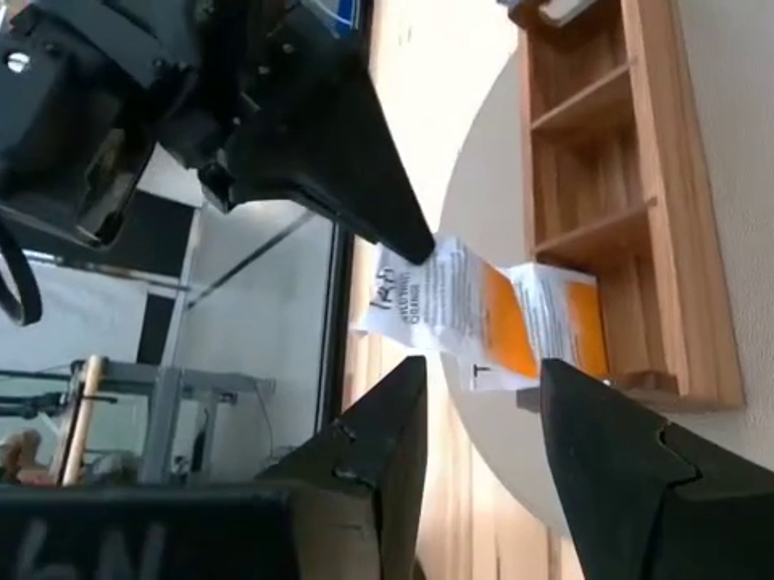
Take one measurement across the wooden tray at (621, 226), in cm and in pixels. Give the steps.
Physical size ≈ 8.8 cm
Edges: (527, 221), (709, 191)
Size in the image = √((709 − 527)² + (221 − 191)²) = 184 px
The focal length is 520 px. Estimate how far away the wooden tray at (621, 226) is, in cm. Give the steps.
Depth = focal length × physical size ÷ size in the image = 520 × 8.8 ÷ 184 = 24.9 cm
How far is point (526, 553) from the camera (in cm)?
29.4
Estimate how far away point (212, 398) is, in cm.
265.5
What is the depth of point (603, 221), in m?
0.242
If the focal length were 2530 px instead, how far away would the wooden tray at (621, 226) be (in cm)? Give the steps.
Depth = focal length × physical size ÷ size in the image = 2530 × 8.8 ÷ 184 = 121.0 cm
